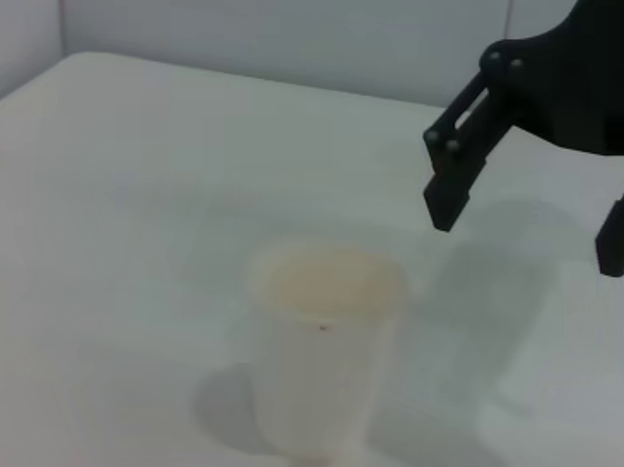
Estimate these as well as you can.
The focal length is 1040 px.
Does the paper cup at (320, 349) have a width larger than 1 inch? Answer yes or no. yes
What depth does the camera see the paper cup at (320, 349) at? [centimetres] Roughly 42.7 centimetres from the viewpoint.
